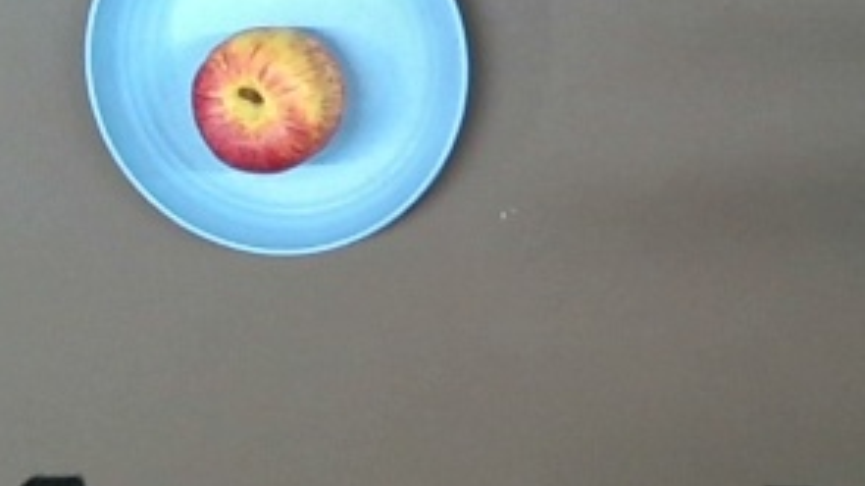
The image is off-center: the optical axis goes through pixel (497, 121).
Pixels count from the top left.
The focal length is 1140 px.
**Question:** How is the apple positioned relative to the camera? Give its x, y, z in centimetres, where the axes are x forward, y left, z up.
**Answer:** (54.8, 11.0, 1.7)

